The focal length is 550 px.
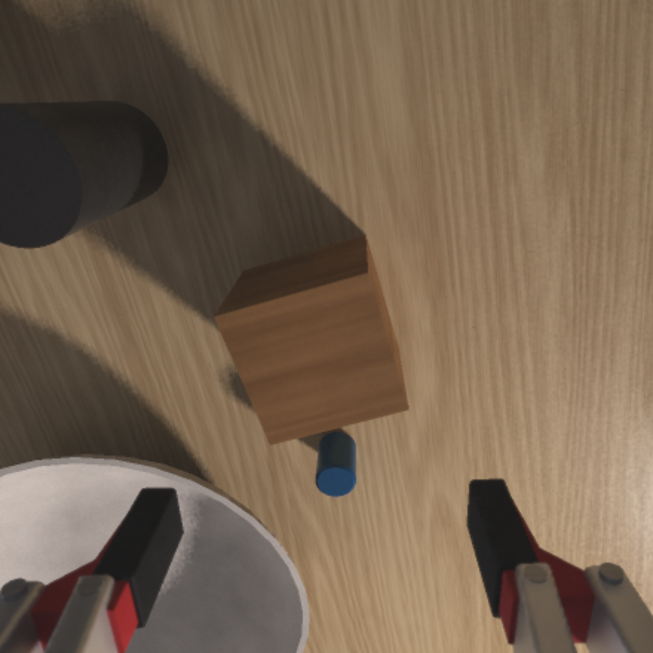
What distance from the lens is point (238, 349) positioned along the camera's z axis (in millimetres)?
179

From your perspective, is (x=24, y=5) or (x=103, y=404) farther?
(x=103, y=404)

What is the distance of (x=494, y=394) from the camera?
23.7cm

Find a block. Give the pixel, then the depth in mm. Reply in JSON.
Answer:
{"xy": [313, 342], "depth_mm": 177}

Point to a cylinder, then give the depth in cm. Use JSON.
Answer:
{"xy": [336, 465], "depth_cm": 22.5}

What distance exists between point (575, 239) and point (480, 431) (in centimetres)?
9.2

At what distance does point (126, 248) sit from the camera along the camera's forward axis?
0.725ft

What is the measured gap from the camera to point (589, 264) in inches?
8.40

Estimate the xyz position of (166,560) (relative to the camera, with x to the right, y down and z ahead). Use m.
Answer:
(-0.038, 0.056, 0.133)

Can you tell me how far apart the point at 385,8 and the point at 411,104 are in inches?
1.19

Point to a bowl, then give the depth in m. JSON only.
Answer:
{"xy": [204, 604], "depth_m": 0.288}

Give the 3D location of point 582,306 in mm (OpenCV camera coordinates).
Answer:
(105, -8, 220)

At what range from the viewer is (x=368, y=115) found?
0.649ft

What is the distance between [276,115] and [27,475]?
7.00 inches

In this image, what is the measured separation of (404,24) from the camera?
0.187m

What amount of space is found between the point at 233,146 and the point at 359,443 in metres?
0.136

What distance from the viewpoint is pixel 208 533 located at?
27.0 cm

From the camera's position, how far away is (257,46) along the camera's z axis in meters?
0.192
